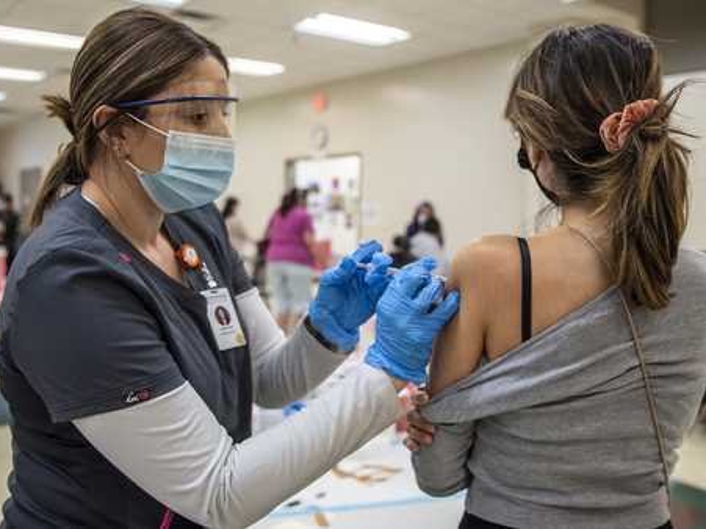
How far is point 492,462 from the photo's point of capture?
0.86 metres

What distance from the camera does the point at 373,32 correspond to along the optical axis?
19.7 feet

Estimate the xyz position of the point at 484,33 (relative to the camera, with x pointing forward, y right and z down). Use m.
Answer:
(5.92, 1.19, -2.09)

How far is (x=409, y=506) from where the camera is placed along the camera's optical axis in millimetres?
1558

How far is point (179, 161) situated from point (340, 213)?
23.7ft

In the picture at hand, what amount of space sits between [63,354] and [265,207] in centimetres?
870

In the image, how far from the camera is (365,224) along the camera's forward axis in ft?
25.7

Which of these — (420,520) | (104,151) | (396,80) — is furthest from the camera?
(396,80)

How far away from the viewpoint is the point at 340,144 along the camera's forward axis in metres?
8.14

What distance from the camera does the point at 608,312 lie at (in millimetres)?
796

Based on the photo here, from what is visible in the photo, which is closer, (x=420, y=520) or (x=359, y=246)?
(x=359, y=246)

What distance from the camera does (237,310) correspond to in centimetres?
119

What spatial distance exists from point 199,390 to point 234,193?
30.4 feet

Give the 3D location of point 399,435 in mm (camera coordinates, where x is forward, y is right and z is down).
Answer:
(2098, 151, 551)

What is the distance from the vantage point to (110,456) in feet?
2.62

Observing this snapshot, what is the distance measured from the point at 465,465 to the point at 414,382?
135 millimetres

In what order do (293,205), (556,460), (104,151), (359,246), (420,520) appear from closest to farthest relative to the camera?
(556,460) < (104,151) < (359,246) < (420,520) < (293,205)

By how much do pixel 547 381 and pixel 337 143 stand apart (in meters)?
7.59

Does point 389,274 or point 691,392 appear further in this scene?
point 389,274

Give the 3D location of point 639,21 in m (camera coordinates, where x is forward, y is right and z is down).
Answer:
(5.68, 2.49, -2.11)

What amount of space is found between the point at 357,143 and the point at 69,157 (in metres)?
7.02

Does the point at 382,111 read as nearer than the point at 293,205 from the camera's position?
No

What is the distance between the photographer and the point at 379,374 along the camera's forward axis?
90 centimetres
